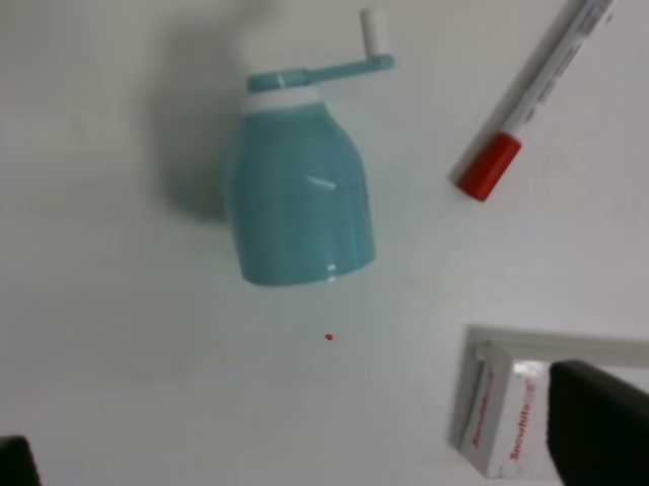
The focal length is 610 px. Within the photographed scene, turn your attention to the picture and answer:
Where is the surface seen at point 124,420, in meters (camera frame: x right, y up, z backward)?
(-0.099, -0.091, -0.310)

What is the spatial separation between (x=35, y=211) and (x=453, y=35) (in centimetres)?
21.7

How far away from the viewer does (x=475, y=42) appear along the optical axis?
309mm

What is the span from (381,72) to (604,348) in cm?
19.6

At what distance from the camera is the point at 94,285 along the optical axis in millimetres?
298

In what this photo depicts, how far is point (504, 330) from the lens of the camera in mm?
334

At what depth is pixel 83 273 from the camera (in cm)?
29.7

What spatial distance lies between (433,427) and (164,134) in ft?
0.68

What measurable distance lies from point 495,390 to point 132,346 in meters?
0.19

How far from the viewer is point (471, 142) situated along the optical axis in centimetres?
31.6

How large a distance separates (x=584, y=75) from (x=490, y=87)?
0.165ft

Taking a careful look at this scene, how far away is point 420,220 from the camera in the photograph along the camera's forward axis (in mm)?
318

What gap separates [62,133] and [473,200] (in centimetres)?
20.3

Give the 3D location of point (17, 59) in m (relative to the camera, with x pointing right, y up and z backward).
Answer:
(-0.137, 0.081, -0.280)

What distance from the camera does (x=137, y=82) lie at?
0.29m

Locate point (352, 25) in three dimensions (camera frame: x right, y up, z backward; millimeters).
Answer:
(14, 103, -300)

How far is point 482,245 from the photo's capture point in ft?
1.06

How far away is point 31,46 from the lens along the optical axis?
0.919ft
